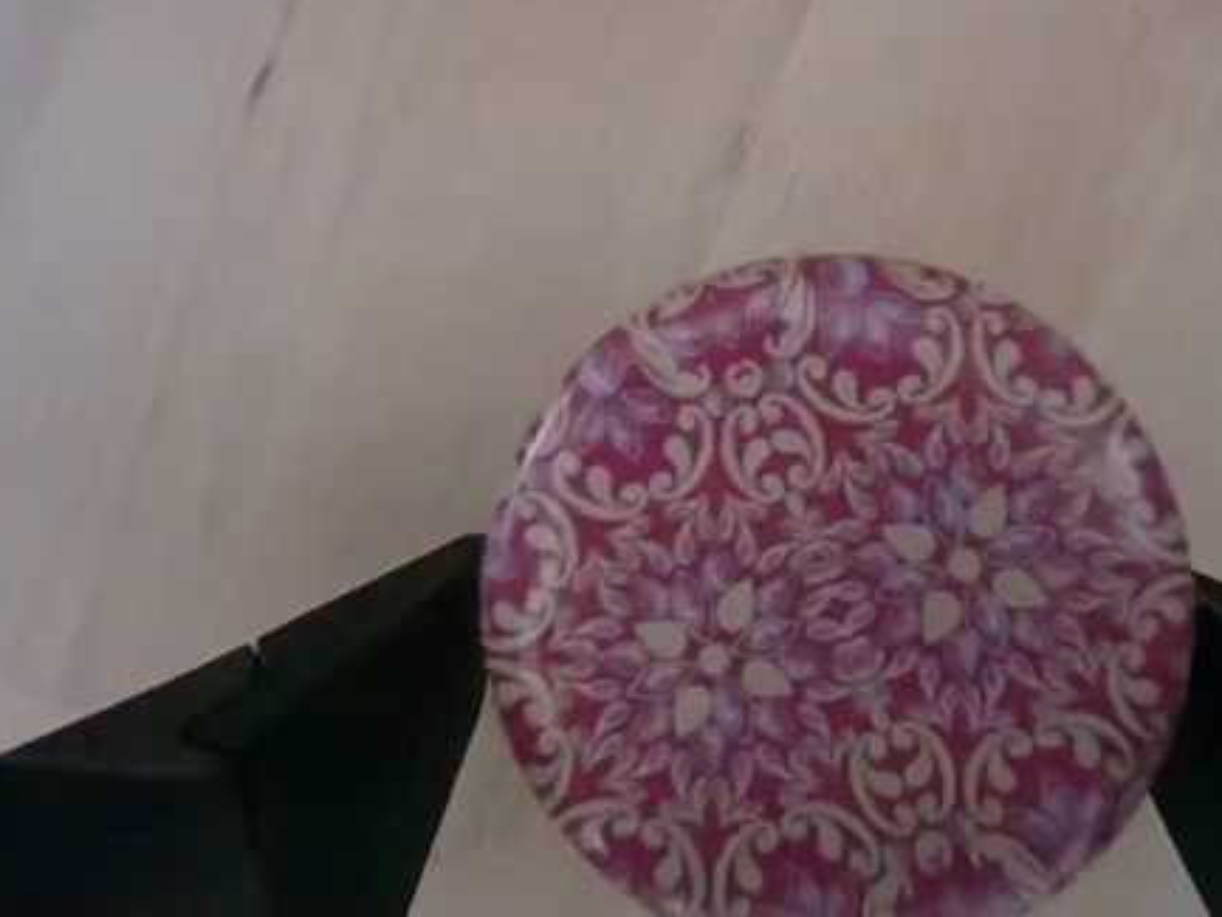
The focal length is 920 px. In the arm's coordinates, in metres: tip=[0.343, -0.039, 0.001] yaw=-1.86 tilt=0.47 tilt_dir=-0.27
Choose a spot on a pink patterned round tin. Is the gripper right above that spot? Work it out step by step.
Pink patterned round tin: pixel (842, 557)
Going straight down, the gripper lands at: (787, 578)
Gap right in the image ≈ 0.003 m
Gap up in the image ≈ 0.004 m
Image right, in the arm's axes = (cos(yaw), sin(yaw)) = (cos(-1.86), sin(-1.86)) = (-0.285, -0.958)
Image up, in the arm's axes = (-sin(yaw), cos(yaw)) = (0.958, -0.285)
Move = gap right × image right + gap up × image up = 0.003 × (-0.285, -0.958) + 0.004 × (0.958, -0.285) = (0.003, -0.004) m
Target = tip + move = (0.343, -0.039) + (0.003, -0.004) = (0.346, -0.043) m
Length of the move = √(0.003² + (-0.004)²) = 0.005 m
Lined up (within 0.02 m)? 0.005 < 0.02, so yes
